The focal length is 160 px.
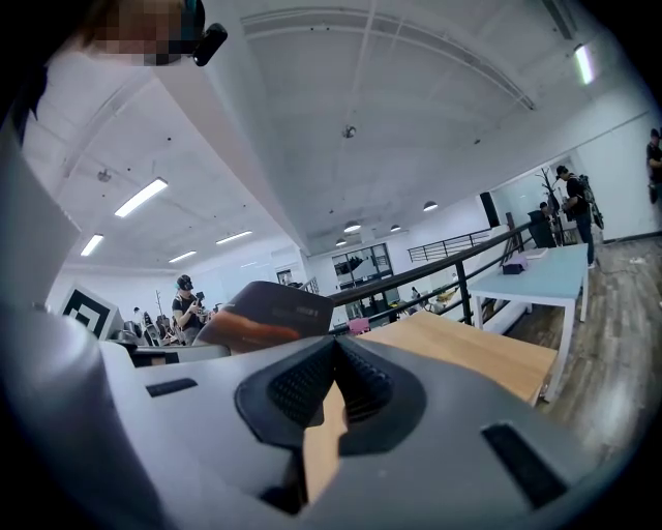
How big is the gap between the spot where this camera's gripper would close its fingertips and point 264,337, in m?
0.12

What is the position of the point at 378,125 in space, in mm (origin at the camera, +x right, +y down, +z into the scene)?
(782, -2509, 2294)

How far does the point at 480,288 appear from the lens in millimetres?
907

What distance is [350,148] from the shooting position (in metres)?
2.81

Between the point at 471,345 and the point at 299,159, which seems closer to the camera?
the point at 471,345

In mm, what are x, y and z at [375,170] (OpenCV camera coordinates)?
(1068, -2422, 3735)

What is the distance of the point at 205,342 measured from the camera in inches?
5.52

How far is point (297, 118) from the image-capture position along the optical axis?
186.3cm

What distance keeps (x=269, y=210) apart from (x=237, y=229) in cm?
404.9

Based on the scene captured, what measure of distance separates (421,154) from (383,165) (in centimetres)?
106.8

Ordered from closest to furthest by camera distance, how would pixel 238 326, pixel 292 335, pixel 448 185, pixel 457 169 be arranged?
pixel 238 326
pixel 292 335
pixel 457 169
pixel 448 185

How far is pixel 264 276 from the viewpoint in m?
5.29

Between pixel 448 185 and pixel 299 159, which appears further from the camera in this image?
pixel 448 185

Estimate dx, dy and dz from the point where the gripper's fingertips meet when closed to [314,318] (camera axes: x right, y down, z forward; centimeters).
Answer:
(-2.5, 3.4, 12.2)

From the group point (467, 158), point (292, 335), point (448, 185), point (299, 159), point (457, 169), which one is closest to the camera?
point (292, 335)

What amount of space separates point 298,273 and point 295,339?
5440 mm

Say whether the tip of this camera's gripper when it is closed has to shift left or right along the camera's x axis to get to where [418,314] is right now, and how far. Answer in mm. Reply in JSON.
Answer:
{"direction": "right", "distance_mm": 534}

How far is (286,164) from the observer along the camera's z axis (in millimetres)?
2812

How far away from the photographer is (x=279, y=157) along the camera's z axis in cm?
258.4

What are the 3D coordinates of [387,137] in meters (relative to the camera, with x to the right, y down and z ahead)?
(1.059, -2.551, 2.618)

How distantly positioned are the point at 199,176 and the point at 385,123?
3835mm

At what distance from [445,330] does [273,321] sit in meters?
0.77

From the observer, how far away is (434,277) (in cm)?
603.9

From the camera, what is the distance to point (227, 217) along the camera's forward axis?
13.951 feet

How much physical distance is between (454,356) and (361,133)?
341.2cm

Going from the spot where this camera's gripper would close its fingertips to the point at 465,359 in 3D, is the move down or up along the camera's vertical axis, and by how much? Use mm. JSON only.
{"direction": "down", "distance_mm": 286}
